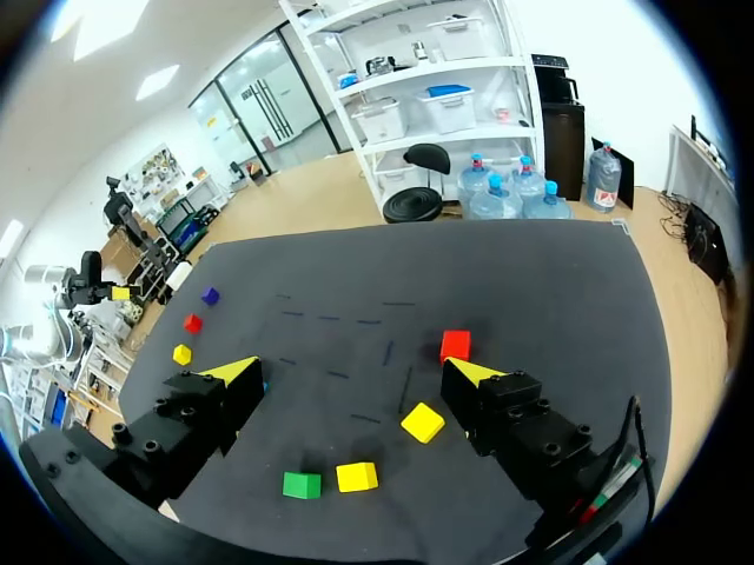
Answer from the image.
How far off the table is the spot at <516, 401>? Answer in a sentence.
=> Its height is 184 millimetres.
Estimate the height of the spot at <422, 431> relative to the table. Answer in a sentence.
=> Its height is 29 millimetres.
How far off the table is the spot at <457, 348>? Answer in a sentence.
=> Its height is 29 millimetres.
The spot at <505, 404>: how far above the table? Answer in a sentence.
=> Its height is 186 millimetres.
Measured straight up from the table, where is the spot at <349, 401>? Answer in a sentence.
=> Its height is 0 millimetres.
